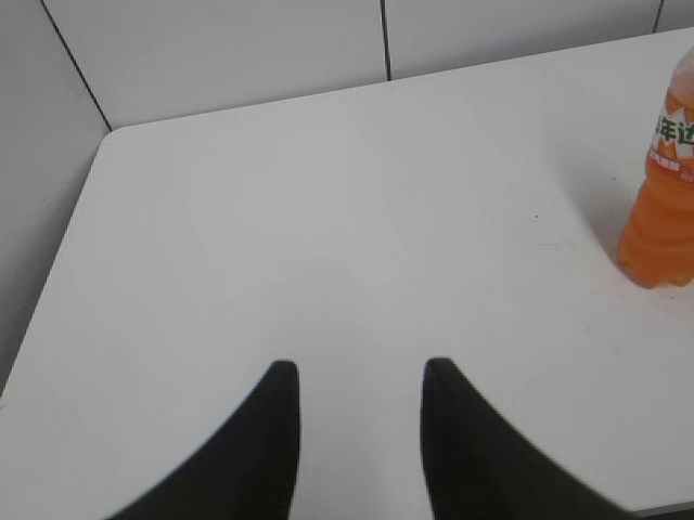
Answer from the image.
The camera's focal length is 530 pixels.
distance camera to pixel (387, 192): 545 millimetres.
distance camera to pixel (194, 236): 539 millimetres.
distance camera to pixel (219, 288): 485 millimetres.
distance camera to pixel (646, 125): 562 millimetres.
